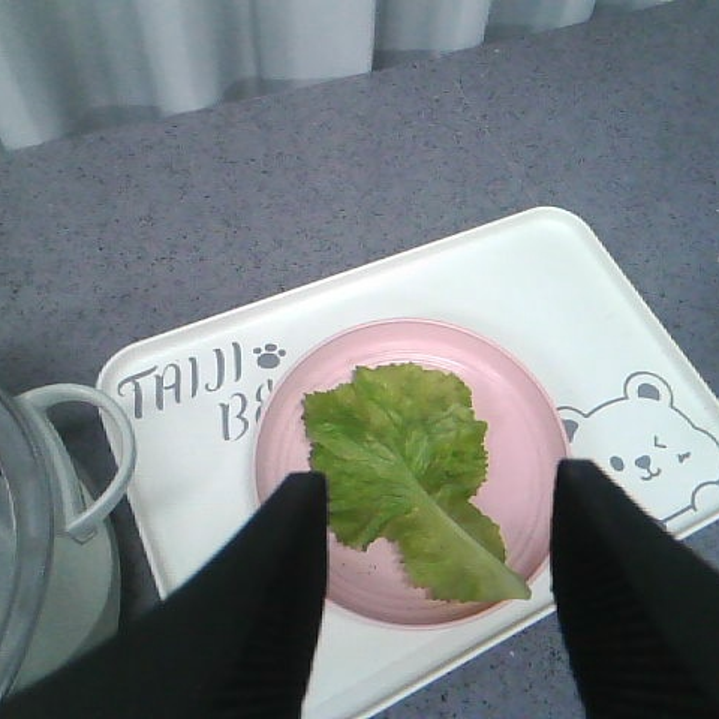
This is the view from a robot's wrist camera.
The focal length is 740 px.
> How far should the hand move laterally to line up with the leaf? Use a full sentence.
Measured left/right from the fingertips, the leaf sits 1.9 cm left.
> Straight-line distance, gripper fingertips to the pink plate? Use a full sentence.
The gap from the gripper tips to the pink plate is around 38.2 cm.
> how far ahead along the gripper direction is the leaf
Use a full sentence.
For the fingertips to be even with the leaf, the arm must advance 30.4 cm.
